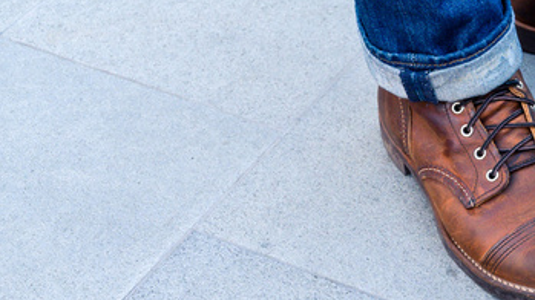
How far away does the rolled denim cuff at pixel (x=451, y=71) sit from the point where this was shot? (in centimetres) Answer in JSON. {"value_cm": 128.3}
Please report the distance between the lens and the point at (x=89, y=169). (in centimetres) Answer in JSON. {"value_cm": 138.0}
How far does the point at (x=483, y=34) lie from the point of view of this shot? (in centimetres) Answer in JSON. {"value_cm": 128.4}
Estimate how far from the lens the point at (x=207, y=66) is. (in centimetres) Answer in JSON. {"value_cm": 148.6}
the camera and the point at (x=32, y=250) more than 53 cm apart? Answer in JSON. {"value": true}
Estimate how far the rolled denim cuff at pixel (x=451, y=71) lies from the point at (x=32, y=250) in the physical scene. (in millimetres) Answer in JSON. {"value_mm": 359}
